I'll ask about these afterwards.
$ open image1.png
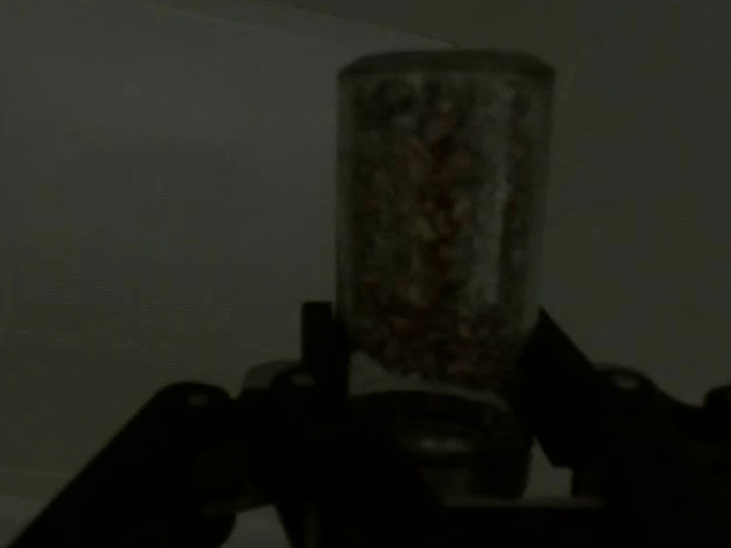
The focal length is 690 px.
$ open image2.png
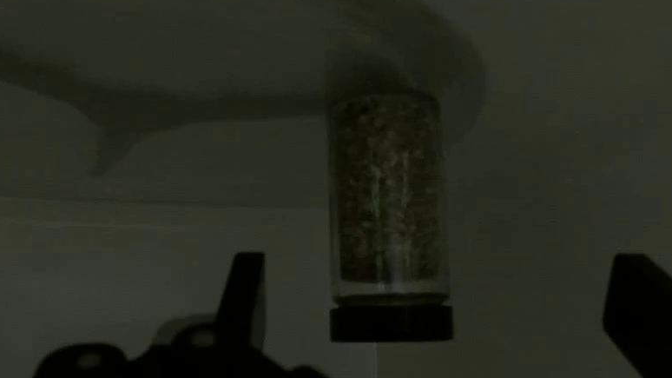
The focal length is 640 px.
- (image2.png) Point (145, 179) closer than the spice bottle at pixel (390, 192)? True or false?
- False.
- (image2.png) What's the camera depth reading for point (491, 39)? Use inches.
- Point (491, 39) sits about 7.7 inches away.
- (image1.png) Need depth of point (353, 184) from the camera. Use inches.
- I'd estimate 5.4 inches.
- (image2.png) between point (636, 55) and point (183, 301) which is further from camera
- The farther one is point (183, 301).
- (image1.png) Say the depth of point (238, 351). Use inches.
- The depth is 16.8 inches.
